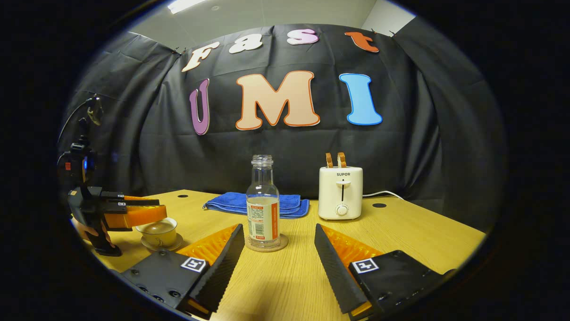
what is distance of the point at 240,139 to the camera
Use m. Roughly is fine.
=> 0.66 m.
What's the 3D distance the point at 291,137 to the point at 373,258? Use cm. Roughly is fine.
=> 59 cm.
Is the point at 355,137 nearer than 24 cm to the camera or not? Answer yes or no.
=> No.
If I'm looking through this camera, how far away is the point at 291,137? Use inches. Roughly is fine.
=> 24 in.
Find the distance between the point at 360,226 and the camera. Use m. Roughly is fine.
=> 0.32 m.
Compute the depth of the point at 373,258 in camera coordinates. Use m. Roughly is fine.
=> 0.06 m.
